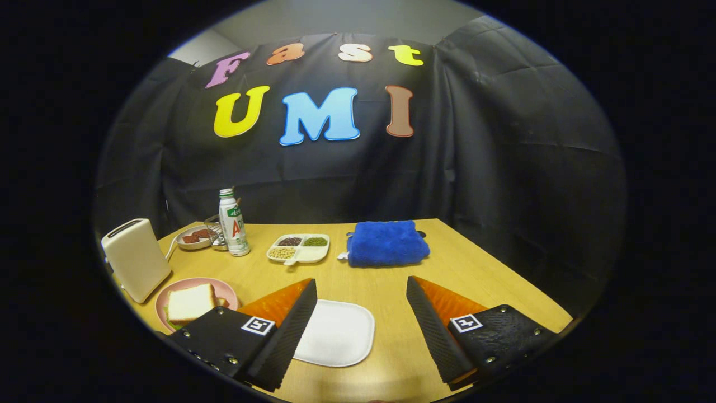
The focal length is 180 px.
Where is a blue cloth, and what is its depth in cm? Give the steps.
Pixel: (386, 244)
Edges: (346, 244), (425, 242)
Size in pixels = √((425 − 346)² + (244 − 242)²) = 79 px
Physical size ≈ 18.4 cm
Depth = focal length × physical size ÷ size in pixels = 180 × 18.4 ÷ 79 = 41.9 cm
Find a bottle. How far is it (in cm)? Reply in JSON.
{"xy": [230, 211], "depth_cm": 38.4}
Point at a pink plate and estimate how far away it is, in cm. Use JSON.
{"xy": [225, 293], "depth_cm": 23.7}
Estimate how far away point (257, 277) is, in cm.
34.1
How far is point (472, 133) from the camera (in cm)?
64.7
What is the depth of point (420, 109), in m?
0.711
